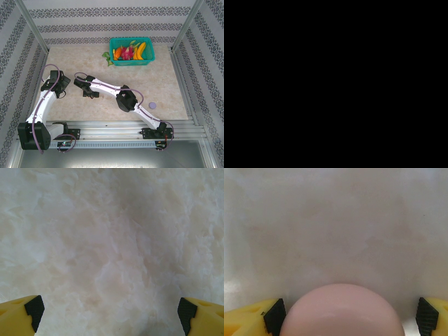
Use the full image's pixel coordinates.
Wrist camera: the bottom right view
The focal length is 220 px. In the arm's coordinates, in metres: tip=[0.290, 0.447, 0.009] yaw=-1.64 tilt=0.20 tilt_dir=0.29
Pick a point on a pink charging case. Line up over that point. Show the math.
Pink charging case: pixel (341, 321)
Where the gripper would land: (351, 309)
Offset right in the picture ~ -0.002 m
Offset up in the picture ~ 0.007 m (measured parallel to the ground, though from here the point appears below the landing spot)
Picture right, in the arm's axes = (cos(yaw), sin(yaw)) = (cos(-1.64), sin(-1.64)) = (-0.069, -0.998)
Picture up, in the arm's axes = (-sin(yaw), cos(yaw)) = (0.998, -0.069)
Move = offset right * picture right + offset up * picture up = -0.002 * (-0.069, -0.998) + 0.007 * (0.998, -0.069) = (0.007, 0.002) m
Target = tip + move = (0.290, 0.447) + (0.007, 0.002) = (0.297, 0.449) m
Length of the move = sqrt(0.007**2 + 0.002**2) = 0.007 m
Already lined up (within 0.02 m)? 0.007 < 0.02, so yes
